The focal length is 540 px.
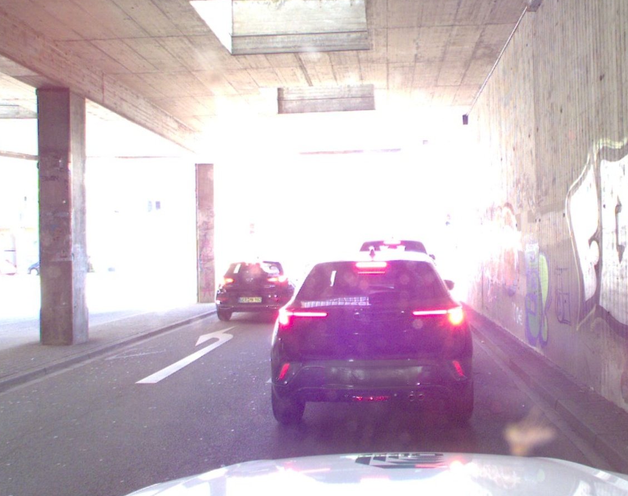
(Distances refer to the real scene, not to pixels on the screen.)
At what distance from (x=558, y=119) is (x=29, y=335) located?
10.4 metres

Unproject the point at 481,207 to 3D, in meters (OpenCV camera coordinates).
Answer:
(3.74, -0.88, 11.39)

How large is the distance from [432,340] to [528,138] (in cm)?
427

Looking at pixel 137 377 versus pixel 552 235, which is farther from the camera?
pixel 137 377

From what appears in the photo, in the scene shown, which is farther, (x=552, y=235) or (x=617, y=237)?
(x=552, y=235)

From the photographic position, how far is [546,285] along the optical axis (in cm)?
664

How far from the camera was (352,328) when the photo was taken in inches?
173

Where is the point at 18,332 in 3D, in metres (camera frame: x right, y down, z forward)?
(-5.85, 1.69, 11.99)

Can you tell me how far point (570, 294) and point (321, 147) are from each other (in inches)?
481

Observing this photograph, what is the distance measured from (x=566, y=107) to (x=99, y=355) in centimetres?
733

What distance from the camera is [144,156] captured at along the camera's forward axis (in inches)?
736

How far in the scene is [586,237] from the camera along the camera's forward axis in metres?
5.23

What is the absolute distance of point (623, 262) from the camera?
14.3 ft

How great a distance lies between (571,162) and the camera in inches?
220

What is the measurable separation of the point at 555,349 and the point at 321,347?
3428 mm

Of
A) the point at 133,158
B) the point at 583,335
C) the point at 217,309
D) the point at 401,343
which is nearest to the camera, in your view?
the point at 401,343

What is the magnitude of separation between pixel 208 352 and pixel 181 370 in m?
1.26

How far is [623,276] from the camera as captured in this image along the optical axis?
4355mm

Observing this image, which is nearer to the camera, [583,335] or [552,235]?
[583,335]

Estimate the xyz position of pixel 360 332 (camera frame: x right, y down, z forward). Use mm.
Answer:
(429, 696, 4490)

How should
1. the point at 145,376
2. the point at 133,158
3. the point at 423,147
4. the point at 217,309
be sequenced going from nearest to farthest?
the point at 145,376 → the point at 217,309 → the point at 423,147 → the point at 133,158

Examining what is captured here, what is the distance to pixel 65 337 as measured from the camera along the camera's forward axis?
9.18m

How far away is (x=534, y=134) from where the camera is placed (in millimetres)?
7019
